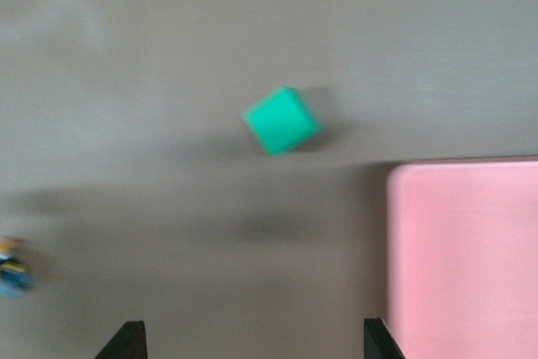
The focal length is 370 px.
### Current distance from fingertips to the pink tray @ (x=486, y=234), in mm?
Looks like 290mm.

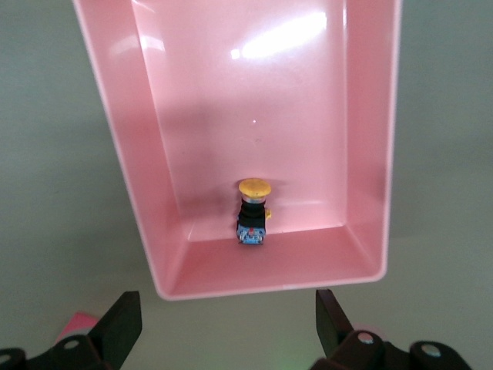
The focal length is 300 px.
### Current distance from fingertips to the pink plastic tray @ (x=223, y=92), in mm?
Looks like 237mm.

